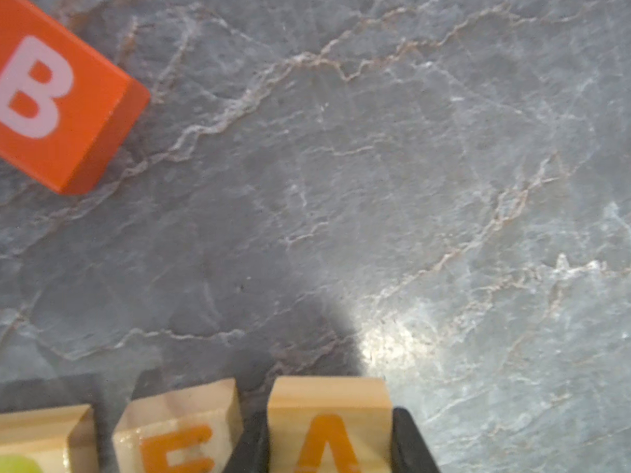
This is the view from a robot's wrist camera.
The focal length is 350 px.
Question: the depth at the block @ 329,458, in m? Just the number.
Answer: 0.082

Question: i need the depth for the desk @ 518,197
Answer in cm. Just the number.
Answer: 11.3

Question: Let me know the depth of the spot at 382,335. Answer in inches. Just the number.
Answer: 4.4

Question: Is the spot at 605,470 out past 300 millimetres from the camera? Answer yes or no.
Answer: no

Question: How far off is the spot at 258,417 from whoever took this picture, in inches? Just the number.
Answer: 3.5

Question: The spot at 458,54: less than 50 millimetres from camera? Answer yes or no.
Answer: no

